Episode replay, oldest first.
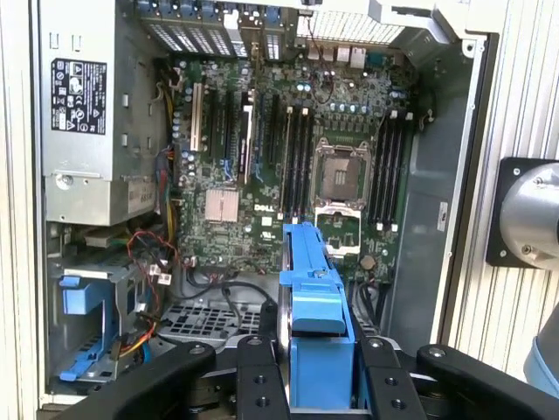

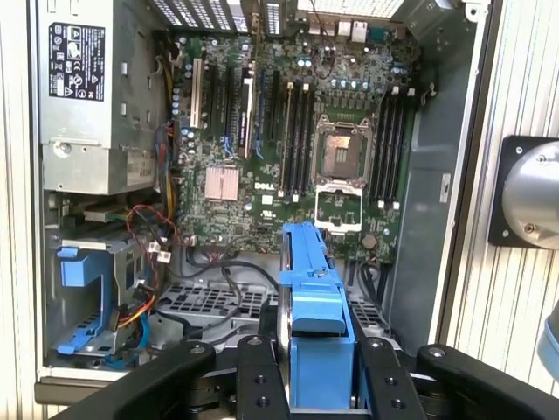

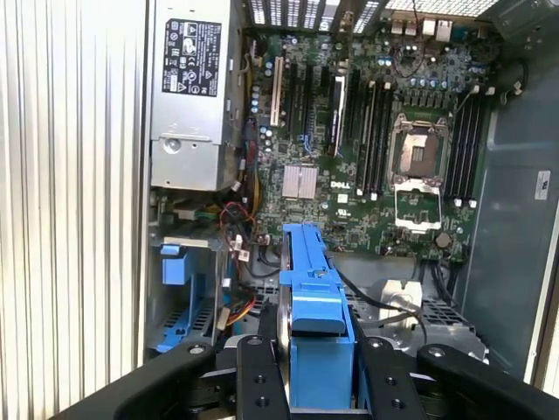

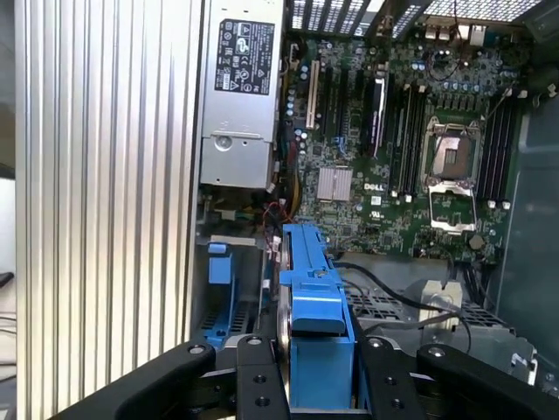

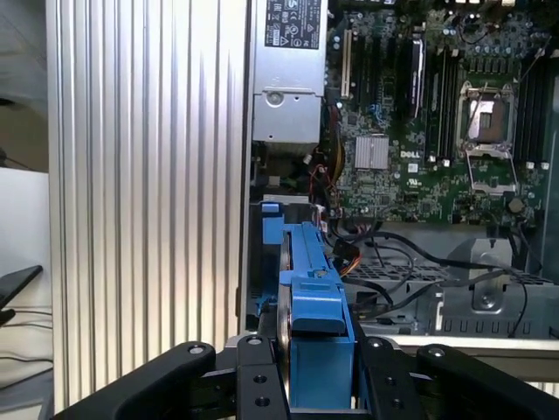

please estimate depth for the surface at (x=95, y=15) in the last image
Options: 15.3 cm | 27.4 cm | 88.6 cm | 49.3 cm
49.3 cm

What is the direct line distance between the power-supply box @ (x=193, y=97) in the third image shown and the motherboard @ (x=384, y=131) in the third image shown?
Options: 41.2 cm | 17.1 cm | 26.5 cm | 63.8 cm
26.5 cm

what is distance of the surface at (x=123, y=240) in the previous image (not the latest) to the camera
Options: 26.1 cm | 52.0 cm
52.0 cm

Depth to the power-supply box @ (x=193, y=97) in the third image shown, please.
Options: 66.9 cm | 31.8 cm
31.8 cm

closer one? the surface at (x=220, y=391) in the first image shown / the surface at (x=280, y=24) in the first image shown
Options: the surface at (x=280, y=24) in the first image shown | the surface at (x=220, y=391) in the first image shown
the surface at (x=220, y=391) in the first image shown

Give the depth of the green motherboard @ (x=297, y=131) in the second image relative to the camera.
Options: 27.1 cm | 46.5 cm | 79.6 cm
46.5 cm

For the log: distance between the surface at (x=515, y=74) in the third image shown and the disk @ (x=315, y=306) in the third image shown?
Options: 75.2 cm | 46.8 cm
46.8 cm

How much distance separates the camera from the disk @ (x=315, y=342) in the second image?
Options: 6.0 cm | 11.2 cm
11.2 cm

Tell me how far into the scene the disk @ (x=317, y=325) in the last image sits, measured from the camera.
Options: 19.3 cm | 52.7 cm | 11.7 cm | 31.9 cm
11.7 cm

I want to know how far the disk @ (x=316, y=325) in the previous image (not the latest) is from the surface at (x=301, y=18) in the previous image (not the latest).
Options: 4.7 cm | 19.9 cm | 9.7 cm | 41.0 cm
41.0 cm

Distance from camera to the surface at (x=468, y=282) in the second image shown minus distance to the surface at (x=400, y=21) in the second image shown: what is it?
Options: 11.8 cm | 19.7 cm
11.8 cm

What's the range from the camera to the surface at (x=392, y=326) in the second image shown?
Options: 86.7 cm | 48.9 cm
48.9 cm

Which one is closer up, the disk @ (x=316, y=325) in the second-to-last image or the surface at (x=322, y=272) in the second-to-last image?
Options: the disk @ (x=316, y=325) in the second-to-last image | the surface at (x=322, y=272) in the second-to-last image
the disk @ (x=316, y=325) in the second-to-last image

